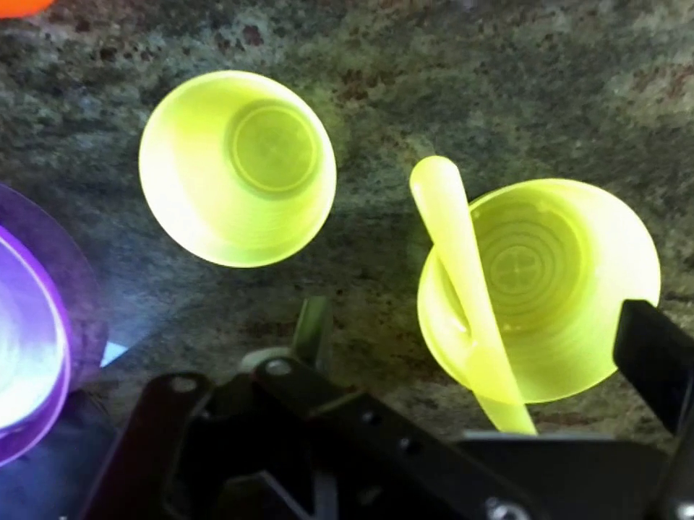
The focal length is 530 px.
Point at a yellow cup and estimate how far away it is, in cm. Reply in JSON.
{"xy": [238, 161], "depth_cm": 28.8}
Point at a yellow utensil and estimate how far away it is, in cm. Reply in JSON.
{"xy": [437, 186], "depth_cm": 23.6}
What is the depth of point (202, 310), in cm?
31.7
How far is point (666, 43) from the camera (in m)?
0.271
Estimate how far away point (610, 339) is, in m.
0.286
